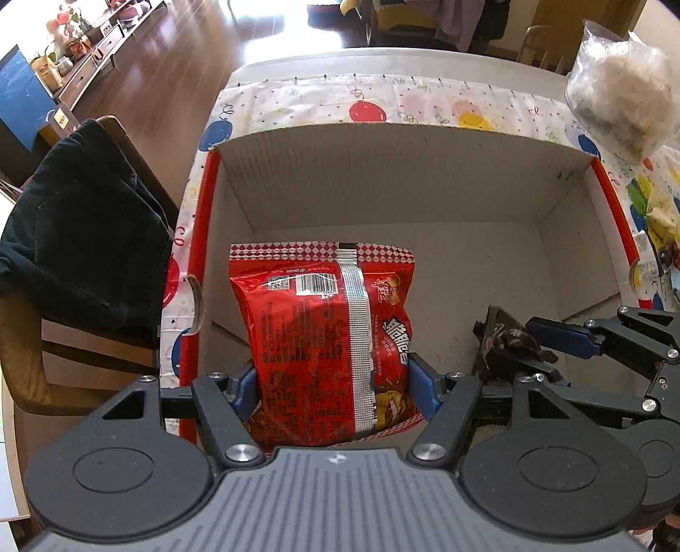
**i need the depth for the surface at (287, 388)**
12.6 centimeters

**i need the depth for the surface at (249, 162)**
19.3 centimeters

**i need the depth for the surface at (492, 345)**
18.3 centimeters

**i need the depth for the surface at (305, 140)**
18.3 centimeters

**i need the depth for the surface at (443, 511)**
4.4 centimeters

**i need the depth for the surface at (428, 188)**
22.6 centimeters

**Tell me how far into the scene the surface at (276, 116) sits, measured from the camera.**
32.4 centimeters

